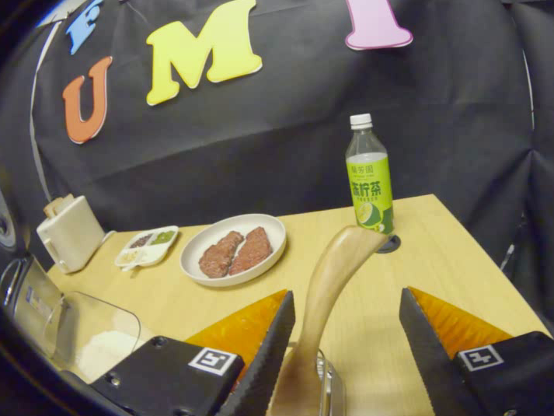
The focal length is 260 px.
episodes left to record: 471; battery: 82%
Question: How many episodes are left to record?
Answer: 471 episodes

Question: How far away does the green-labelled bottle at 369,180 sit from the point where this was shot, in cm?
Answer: 31.8cm

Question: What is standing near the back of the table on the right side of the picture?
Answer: A plastic drink bottle

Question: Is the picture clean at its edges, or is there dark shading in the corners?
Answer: There is dark shading in the corners, most clearly on the left side.

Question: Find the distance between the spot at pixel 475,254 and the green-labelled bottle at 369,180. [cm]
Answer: 19.6cm

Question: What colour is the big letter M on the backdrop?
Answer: The letter M is yellow.

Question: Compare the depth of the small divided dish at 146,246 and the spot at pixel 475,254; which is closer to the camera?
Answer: the spot at pixel 475,254

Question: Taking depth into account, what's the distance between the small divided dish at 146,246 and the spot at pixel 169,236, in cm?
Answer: 6.8cm

